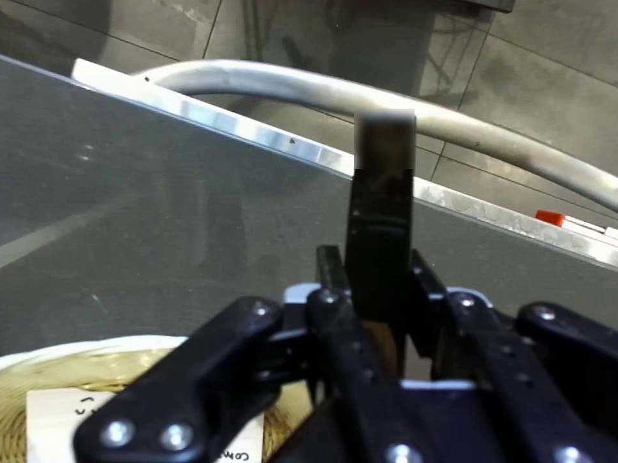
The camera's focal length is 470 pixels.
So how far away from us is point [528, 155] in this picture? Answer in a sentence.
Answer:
From the viewpoint of this photo, point [528, 155] is 37.0 centimetres away.
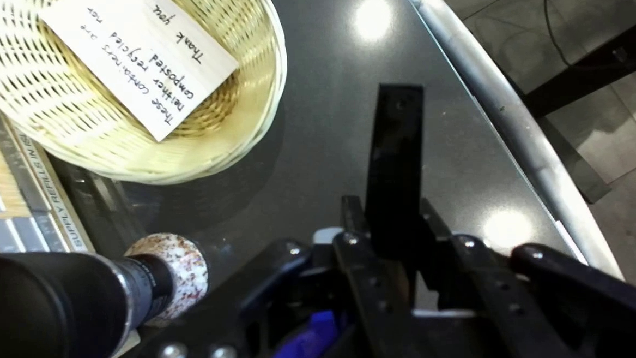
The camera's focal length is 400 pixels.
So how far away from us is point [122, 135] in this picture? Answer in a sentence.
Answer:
From the viewpoint of this photo, point [122, 135] is 26.4 centimetres away.
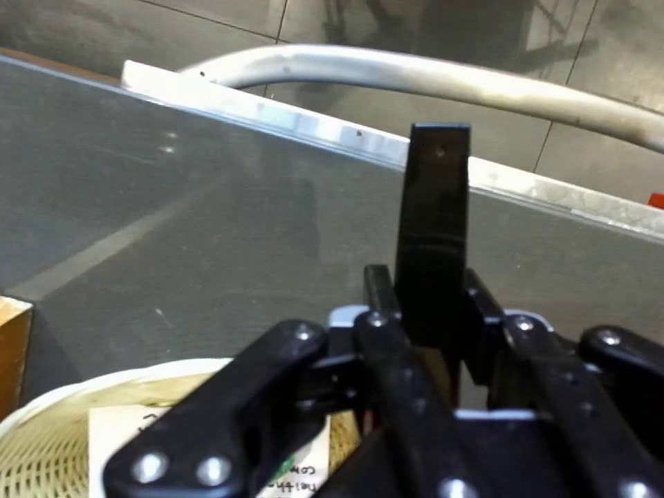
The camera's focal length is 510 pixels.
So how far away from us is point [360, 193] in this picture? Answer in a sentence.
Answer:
From the viewpoint of this photo, point [360, 193] is 25.8 centimetres away.
